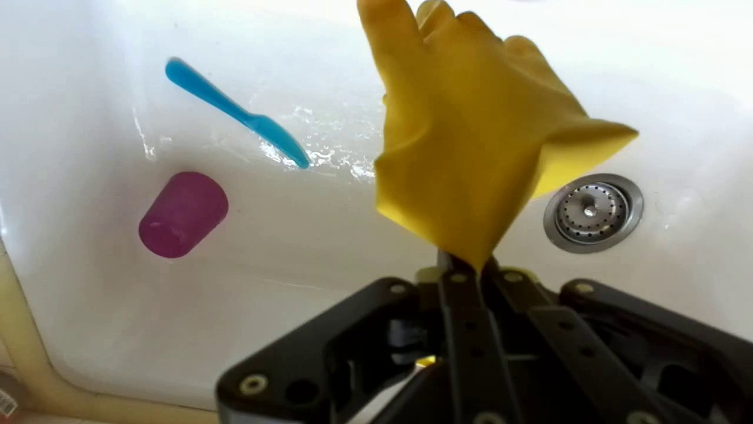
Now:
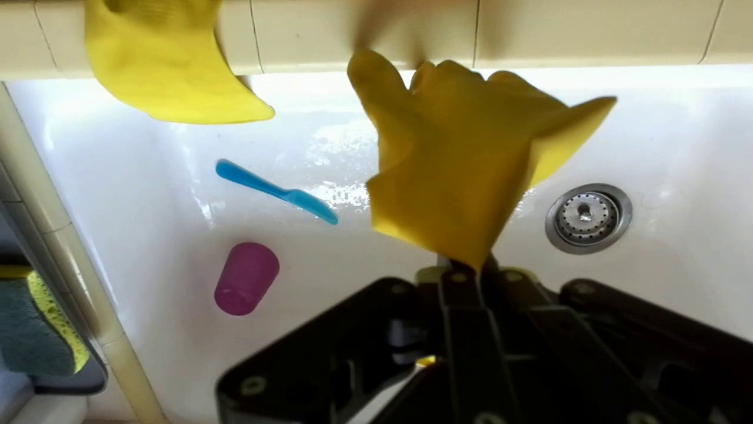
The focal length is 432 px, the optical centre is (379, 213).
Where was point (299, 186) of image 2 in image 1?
[267, 111]
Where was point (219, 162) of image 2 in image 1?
[171, 61]
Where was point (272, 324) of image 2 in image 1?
[207, 275]
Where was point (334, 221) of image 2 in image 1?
[303, 164]
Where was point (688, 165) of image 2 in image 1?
[719, 170]
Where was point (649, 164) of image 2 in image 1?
[676, 161]
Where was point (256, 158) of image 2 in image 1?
[220, 65]
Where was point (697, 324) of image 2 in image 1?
on the gripper
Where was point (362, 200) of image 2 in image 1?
[342, 144]
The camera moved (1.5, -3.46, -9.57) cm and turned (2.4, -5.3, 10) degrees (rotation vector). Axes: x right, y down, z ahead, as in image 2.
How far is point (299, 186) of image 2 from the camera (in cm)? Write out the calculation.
Same point in image 1: (267, 111)
Lens distortion: small
With the camera's turn undone = (267, 111) rotated by (-2.4, 5.3, -10) degrees = (295, 149)
Shift in y = 149 - 186 = -37 px
Pixels from centre = 149 - 213 = -64 px
Depth = (focal length · move down - pixels from centre · move ahead) / shift = (432 · (-3.46) - (-64) · (-9.57)) / (-37) = (-1494.72 - 612.48) / (-37) = -2107.2 / (-37) = 57.0 cm
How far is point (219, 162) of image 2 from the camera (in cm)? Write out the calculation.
Same point in image 1: (171, 61)
Lens distortion: small
With the camera's turn undone = (171, 61) rotated by (-2.4, 5.3, -10) degrees = (200, 120)
Shift in y = 120 - 162 = -42 px
Pixels from centre = 120 - 213 = -93 px
Depth = (focal length · move down - pixels from centre · move ahead) / shift = (432 · (-3.46) - (-93) · (-9.57)) / (-42) = (-1494.72 - 890.01) / (-42) = -2384.73 / (-42) = 56.8 cm
